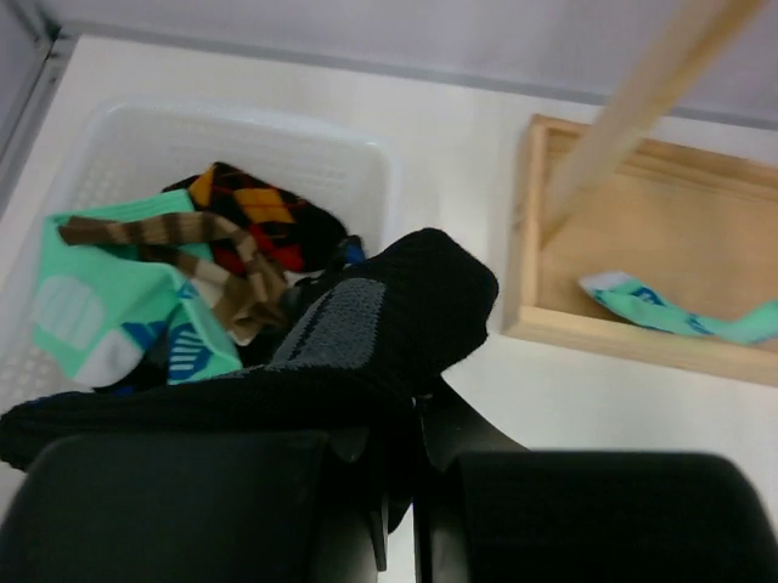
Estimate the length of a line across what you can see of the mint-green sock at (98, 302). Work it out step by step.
True size ≈ 11.2 cm
Edge pixels: (34, 315), (190, 284)
Size in the image = √((190 - 34)² + (315 - 284)²) = 159 px
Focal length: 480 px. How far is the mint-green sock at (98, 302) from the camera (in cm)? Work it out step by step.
Depth = focal length · true size / size in the image = 480 · 11.2 / 159 = 33.8 cm
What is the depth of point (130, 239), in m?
0.323
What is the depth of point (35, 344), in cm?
33.0
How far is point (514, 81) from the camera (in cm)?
59.9
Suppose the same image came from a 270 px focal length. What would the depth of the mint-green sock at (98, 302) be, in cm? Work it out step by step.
Depth = focal length · true size / size in the image = 270 · 11.2 / 159 = 19.0 cm
